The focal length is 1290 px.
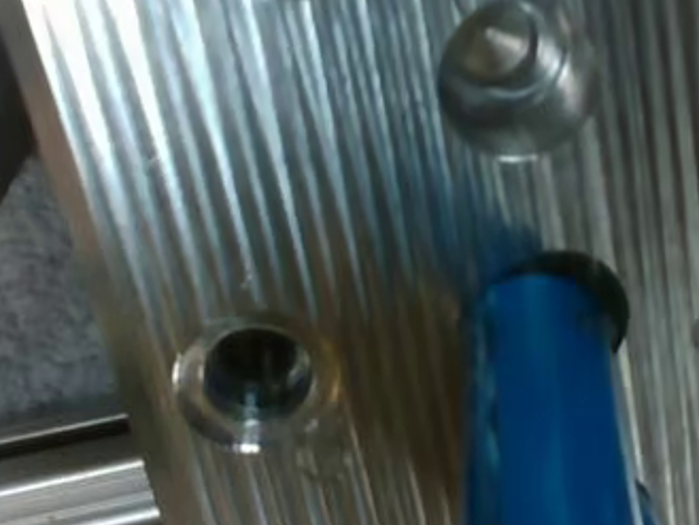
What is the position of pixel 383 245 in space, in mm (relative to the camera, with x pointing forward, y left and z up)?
(149, -4, 2)

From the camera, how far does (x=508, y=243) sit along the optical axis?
0.150 m

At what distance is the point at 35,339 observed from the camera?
0.688ft

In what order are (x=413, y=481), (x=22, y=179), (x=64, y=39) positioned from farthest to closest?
(x=22, y=179) → (x=413, y=481) → (x=64, y=39)

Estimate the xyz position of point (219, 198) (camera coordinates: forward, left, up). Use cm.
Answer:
(14.5, 1.4, 0.7)

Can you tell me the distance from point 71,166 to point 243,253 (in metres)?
0.020

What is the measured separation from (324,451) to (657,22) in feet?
0.211

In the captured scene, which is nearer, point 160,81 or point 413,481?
point 160,81

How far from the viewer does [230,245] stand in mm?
147

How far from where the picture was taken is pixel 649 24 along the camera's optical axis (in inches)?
5.54

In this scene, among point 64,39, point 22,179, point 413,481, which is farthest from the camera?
point 22,179

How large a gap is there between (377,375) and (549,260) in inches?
0.98

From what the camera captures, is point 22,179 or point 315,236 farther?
point 22,179

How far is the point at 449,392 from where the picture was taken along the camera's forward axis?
15.7 cm

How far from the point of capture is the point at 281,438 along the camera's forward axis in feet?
0.519

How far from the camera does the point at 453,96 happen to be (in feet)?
0.469

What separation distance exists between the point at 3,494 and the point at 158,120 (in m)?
0.082

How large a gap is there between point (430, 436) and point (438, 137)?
0.039 m

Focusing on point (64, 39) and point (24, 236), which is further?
point (24, 236)

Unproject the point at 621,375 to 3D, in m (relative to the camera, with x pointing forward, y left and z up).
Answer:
(0.156, -0.033, -0.014)

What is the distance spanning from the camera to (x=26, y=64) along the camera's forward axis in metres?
0.141

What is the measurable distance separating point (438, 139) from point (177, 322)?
3.6cm

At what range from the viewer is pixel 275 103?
0.141 meters
